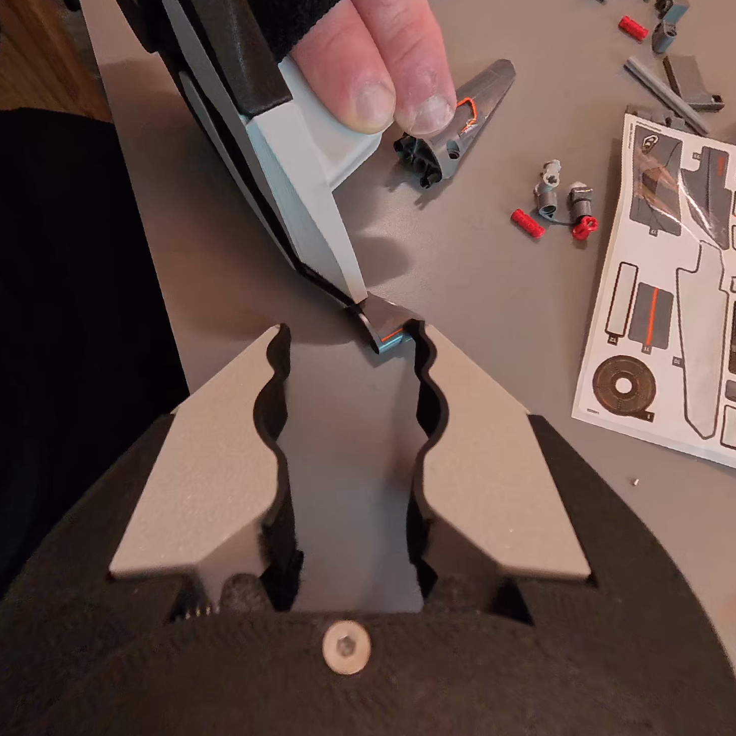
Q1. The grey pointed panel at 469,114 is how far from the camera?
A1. 0.18 m.

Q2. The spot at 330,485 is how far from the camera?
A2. 0.14 m.

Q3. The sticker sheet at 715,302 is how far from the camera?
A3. 0.17 m.

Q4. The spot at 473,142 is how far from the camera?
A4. 0.19 m.

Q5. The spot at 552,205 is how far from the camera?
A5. 0.17 m.

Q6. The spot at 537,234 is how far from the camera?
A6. 0.18 m.

